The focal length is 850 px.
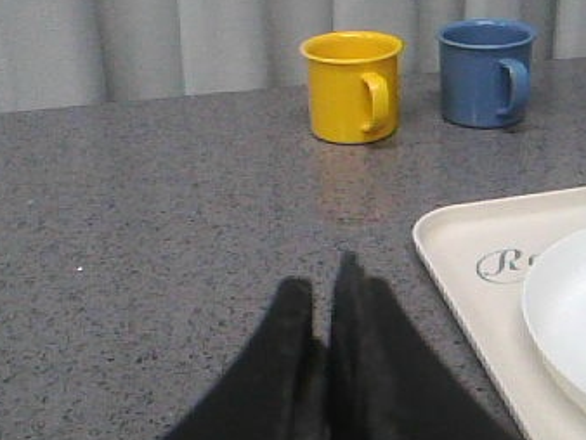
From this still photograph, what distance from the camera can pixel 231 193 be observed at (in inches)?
22.74

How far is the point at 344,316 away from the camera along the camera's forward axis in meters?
0.117

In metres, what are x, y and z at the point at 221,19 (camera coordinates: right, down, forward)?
(-0.063, -0.175, 0.737)

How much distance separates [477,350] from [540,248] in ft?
0.379

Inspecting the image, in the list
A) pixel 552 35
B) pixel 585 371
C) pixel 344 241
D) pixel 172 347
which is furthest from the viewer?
pixel 552 35

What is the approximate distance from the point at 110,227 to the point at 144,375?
0.160 meters

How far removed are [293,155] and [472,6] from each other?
25.6cm

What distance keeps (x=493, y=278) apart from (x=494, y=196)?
4.00 inches

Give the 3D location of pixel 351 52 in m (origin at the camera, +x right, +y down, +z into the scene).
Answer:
(0.045, -0.131, 0.658)

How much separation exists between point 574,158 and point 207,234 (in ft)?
0.871

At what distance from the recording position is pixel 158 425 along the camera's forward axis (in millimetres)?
376

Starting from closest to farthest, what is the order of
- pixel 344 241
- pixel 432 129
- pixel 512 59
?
pixel 344 241
pixel 512 59
pixel 432 129

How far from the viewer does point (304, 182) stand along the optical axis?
58.4 cm

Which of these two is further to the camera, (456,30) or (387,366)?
(456,30)

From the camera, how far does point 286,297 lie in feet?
0.389

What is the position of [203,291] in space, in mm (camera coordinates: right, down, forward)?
(-48, 38, 468)

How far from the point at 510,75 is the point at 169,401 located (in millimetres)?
364

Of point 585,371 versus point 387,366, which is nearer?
point 387,366

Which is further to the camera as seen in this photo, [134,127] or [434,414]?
[134,127]

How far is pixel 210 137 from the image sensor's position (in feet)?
2.195

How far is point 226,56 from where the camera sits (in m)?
0.753

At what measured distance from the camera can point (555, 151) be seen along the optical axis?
60.4cm

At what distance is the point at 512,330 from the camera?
1.367 feet
